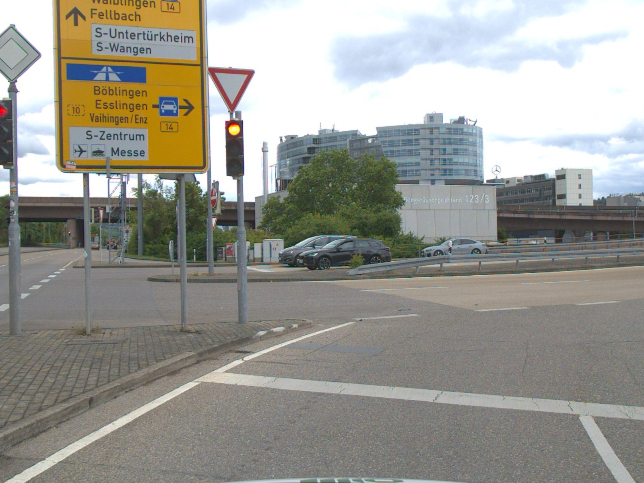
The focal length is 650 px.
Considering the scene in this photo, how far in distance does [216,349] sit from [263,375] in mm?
1229

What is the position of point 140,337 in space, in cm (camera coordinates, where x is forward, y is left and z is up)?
(954, 267, -135)

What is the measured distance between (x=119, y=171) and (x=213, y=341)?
2986 mm

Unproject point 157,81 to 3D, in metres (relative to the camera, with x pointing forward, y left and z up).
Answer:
(10.03, 2.54, 2.35)

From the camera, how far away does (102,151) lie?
9.81m

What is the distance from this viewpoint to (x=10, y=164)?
366 inches

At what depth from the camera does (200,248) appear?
54.3m

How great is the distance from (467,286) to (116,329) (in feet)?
41.5

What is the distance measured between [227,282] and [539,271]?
13.3m

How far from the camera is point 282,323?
11.3 metres

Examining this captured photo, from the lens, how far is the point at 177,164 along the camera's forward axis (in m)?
10.1

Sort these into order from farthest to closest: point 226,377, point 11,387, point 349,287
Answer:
point 349,287 > point 226,377 > point 11,387

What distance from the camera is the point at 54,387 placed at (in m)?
6.02

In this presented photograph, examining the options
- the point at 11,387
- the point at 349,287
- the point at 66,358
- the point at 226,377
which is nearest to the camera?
the point at 11,387

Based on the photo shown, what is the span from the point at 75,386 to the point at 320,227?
4571cm

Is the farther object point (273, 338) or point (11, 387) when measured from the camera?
point (273, 338)

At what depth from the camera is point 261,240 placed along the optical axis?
54227 mm

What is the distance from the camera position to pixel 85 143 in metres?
9.69

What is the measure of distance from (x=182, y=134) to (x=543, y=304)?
947 cm

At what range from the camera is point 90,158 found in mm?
9710

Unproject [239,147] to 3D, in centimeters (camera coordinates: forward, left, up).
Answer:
(1087, 139, 149)

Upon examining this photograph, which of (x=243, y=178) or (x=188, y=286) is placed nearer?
(x=243, y=178)

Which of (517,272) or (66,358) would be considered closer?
(66,358)
